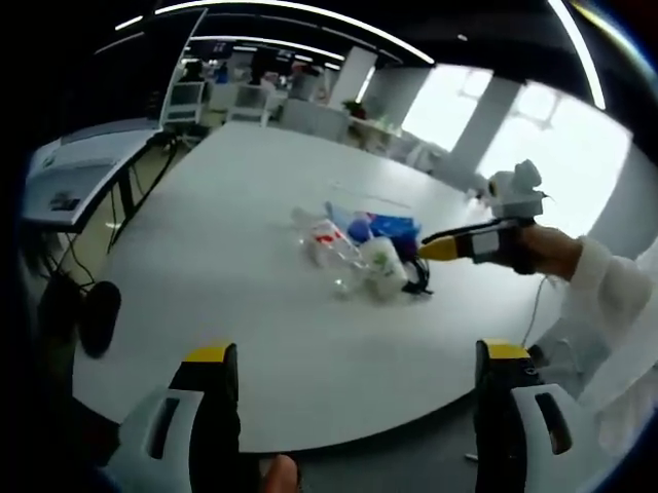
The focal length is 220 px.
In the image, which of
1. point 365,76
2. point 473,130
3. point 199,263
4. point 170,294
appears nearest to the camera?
point 170,294

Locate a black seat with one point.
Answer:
[98,313]

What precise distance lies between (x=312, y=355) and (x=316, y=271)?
5.55 inches

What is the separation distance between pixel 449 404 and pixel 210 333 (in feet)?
1.107

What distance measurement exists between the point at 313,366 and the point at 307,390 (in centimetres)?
3.2

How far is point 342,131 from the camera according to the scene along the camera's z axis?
132.4 centimetres

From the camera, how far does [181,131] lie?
1798 mm

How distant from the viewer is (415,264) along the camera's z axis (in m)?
0.450

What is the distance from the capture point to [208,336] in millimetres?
199

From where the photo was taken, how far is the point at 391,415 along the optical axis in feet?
0.686

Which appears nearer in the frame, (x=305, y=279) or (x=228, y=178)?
(x=305, y=279)

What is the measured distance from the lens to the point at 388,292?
34.9 cm

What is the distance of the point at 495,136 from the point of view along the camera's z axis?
221.4 cm

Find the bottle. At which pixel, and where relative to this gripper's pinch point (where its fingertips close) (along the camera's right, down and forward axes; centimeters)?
(324,243), offset (-3.8, -6.4, 20.7)

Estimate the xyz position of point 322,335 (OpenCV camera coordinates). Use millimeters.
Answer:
(-37, 106, 266)

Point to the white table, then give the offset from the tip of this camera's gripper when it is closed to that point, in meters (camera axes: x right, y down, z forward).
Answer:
(236, 267), offset (-0.164, -0.029, 0.163)

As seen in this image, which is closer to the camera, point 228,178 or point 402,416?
point 402,416

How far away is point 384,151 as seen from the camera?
283.5cm

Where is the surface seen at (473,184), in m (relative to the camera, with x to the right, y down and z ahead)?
(1.728, -0.970, 2.629)

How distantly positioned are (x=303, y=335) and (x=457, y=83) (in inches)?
173.97
